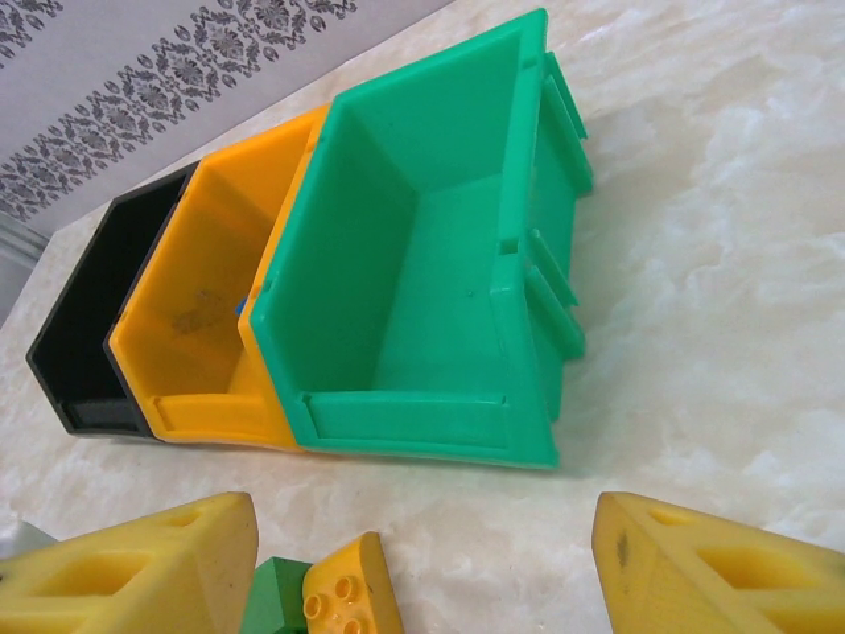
Which is nearer to the fingertips of the gripper, the green container near (417,333) or the orange bin near (186,355)? The green container.
Is the yellow lego near (347,591) less than 25 cm away from the gripper tips or not? Return a boolean. True
